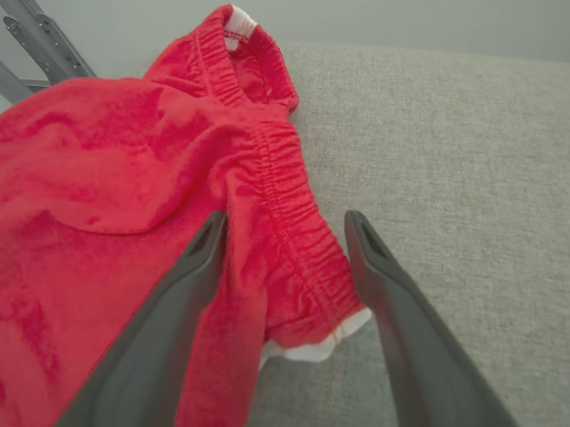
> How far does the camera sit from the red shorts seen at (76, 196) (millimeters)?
131
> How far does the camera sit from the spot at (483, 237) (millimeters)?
115
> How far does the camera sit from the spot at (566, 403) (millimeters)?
89
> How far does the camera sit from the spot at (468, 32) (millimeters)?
424
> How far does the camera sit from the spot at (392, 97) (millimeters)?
152
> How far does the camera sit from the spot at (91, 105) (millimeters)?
145
